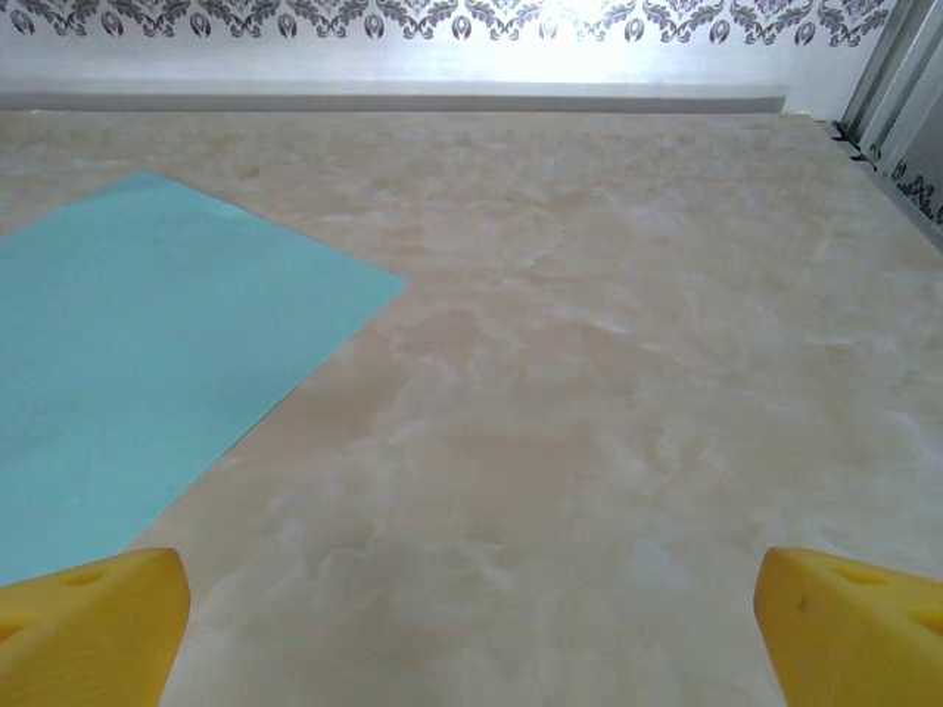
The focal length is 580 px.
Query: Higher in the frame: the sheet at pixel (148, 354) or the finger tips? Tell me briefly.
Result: In the frame, the sheet at pixel (148, 354) appears higher than the finger tips.
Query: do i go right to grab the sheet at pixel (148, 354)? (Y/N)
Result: N
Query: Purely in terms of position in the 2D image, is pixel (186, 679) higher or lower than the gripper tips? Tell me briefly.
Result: In the 2D image, pixel (186, 679) appears lower than the gripper tips.
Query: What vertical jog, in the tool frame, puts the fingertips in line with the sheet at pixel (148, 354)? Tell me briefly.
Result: You'd move 2.9cm down.
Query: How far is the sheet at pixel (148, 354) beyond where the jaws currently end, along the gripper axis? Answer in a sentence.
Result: Ignoring sideways offset, the sheet at pixel (148, 354) is ahead of the fingertips along the approach axis by 14.7cm.
